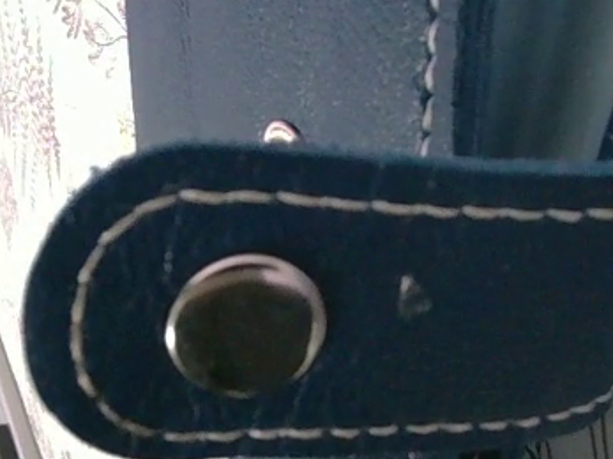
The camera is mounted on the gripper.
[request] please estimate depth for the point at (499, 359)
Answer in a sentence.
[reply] The point at (499, 359) sits about 5 cm away.
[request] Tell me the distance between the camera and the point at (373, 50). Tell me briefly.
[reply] 6 cm, roughly.
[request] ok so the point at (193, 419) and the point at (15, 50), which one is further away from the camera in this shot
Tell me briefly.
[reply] The point at (15, 50), I'd say.
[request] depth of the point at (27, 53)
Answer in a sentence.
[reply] I'd estimate 30 cm.
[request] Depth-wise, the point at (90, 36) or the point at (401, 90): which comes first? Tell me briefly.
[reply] the point at (401, 90)
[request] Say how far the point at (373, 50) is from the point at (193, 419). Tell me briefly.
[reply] Around 3 cm, point to point.
